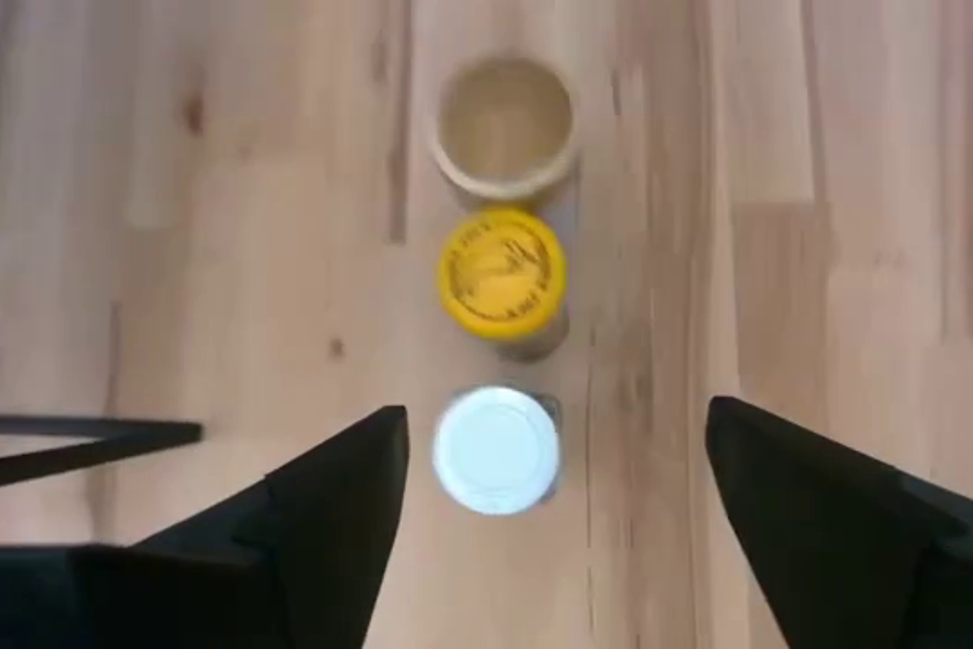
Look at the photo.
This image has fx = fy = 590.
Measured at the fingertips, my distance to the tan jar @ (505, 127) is 14.9 cm.
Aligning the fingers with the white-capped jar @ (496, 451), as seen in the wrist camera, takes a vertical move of 5.6 cm down.
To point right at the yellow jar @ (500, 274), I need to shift 1.1 cm to the left and 0.1 cm up.
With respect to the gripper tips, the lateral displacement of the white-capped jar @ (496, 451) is 1.3 cm to the left.
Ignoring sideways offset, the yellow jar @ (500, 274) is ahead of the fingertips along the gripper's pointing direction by 11.1 cm.
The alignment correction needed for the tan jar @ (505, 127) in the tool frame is 0.9 cm to the left and 5.2 cm up.
